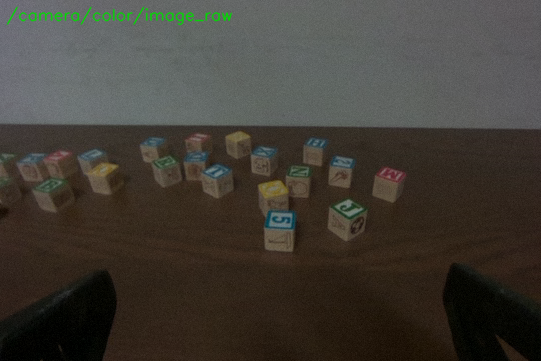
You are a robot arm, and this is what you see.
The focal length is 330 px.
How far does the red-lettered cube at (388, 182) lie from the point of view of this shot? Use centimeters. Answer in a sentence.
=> The range from the camera to the red-lettered cube at (388, 182) is 39.9 cm.
